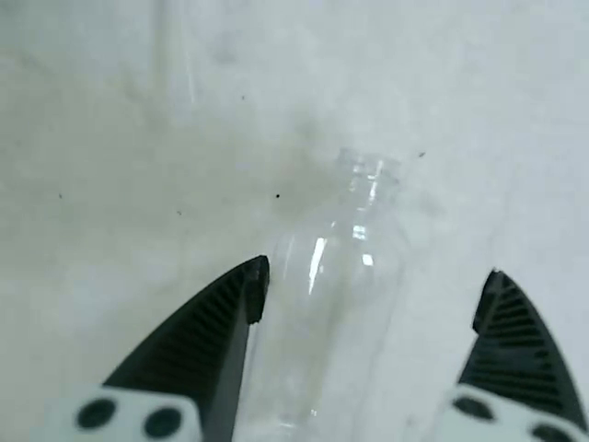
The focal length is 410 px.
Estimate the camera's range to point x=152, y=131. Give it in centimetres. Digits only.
13
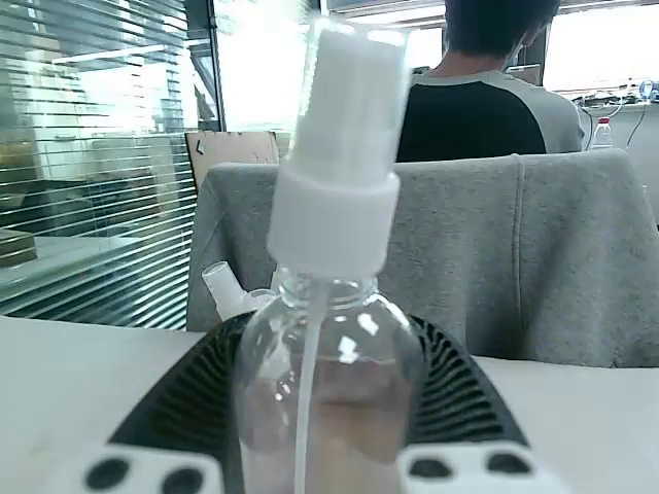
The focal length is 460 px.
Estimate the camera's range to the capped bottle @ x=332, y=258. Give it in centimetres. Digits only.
9
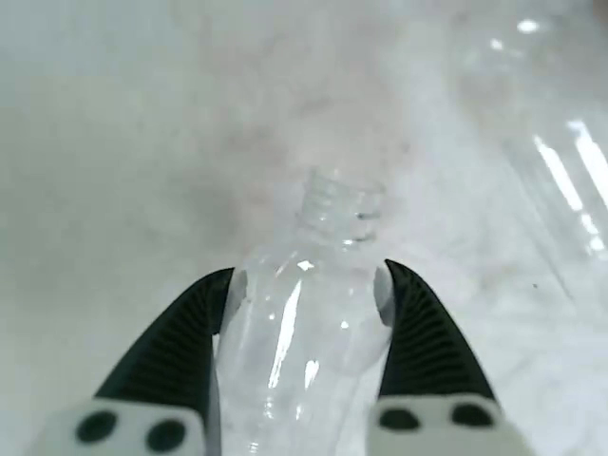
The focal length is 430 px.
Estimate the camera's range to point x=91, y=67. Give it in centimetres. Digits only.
12
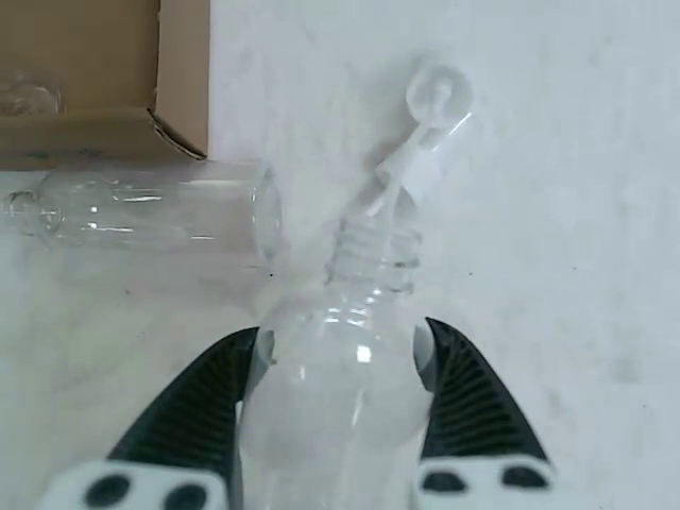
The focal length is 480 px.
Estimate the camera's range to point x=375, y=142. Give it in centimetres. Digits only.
21
